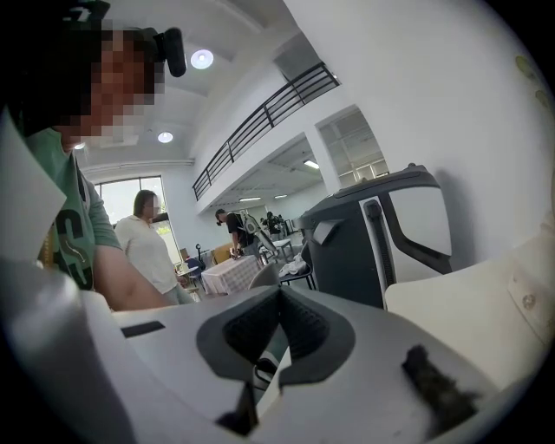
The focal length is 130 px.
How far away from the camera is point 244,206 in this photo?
5.88 m

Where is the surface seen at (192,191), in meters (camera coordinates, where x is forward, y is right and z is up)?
(4.917, -3.773, 1.394)

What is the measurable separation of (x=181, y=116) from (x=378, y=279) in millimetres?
6190

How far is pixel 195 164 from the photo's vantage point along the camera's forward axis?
15.376ft

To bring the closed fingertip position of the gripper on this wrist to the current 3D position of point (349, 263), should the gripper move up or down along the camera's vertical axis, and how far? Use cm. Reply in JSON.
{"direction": "down", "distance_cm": 11.3}

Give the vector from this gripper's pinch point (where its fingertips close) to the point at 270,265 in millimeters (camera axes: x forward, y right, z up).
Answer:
(748, -59, -231)

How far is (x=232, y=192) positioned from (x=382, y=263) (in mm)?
4886

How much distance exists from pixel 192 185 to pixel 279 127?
4.68 metres

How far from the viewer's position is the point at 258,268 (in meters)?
1.87

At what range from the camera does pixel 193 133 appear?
13.774ft

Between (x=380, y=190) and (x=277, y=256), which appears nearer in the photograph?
(x=380, y=190)

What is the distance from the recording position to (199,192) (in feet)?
16.00

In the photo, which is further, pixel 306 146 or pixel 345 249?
pixel 306 146

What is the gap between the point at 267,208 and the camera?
20.851 feet

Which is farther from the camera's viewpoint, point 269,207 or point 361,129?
point 269,207

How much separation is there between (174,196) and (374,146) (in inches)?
301.44

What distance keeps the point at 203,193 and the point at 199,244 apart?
200.5 centimetres

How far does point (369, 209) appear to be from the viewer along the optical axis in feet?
1.38

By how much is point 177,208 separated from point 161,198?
813mm

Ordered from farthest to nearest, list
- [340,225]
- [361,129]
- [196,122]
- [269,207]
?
[269,207] > [196,122] > [361,129] > [340,225]

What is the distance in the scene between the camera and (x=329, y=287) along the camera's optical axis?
1.935 feet

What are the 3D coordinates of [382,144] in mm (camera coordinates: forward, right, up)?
(1338, 1394, 1076)

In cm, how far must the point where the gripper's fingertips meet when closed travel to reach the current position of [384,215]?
48.2

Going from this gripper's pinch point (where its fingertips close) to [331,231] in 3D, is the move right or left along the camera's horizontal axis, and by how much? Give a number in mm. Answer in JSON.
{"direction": "right", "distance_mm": 212}

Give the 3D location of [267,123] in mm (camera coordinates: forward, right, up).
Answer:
(2527, -281, 2265)

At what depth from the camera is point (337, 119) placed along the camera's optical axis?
179.3 centimetres

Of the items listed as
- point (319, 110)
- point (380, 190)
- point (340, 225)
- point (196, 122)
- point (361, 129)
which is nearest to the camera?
point (380, 190)
